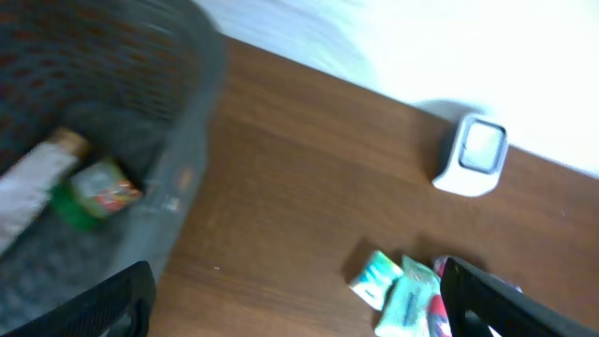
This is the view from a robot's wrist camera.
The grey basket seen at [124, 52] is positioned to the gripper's left.
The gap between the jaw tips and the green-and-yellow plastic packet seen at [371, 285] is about forty-one centimetres.
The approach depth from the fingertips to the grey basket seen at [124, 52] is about twenty-seven centimetres.
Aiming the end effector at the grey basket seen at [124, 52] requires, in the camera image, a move up.
